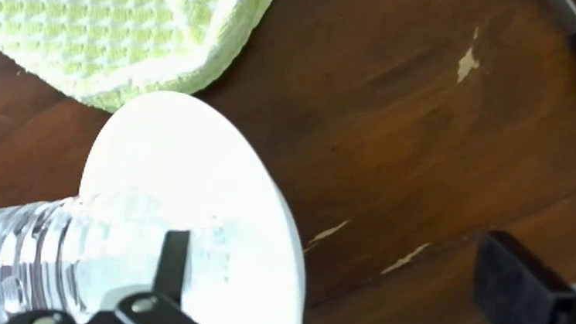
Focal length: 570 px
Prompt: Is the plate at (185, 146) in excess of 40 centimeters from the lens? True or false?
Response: False

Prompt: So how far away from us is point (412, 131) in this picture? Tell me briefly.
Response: About 26.0 centimeters from the camera.

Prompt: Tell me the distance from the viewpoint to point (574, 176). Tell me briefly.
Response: Depth: 25.4 centimeters.

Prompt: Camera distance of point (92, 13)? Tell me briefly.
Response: The camera is 26.1 centimeters from point (92, 13).

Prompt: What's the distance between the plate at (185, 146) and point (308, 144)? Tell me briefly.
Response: I get 7.8 centimeters.

